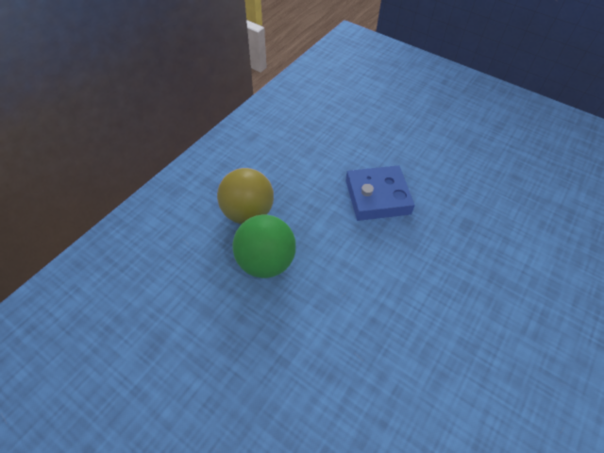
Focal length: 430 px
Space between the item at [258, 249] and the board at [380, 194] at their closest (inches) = 4
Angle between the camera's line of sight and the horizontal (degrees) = 55
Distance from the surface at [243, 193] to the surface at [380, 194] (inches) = 7
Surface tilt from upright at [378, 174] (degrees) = 90
